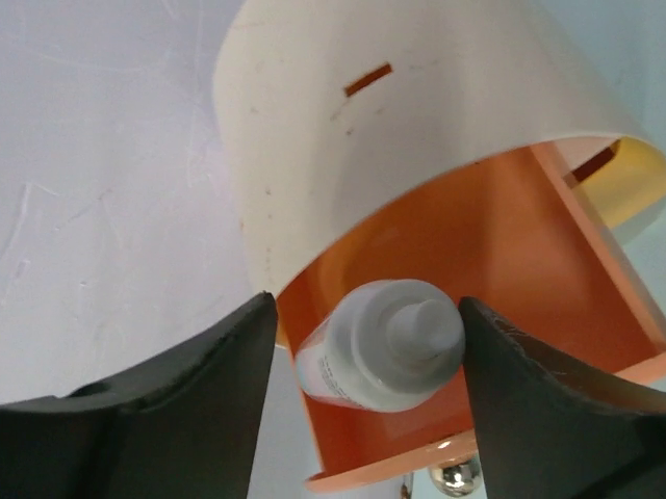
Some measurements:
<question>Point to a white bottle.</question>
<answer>384,353</answer>
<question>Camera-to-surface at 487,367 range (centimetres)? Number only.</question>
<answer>11.6</answer>
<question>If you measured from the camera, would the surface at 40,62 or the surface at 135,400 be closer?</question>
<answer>surface at 135,400</answer>
